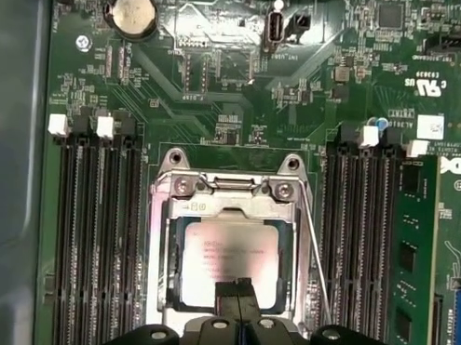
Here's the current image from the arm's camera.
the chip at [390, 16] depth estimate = 7.0in.
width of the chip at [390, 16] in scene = 0.5in.
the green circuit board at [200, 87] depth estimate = 6.9in.
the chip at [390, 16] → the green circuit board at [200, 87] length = 3.9in.
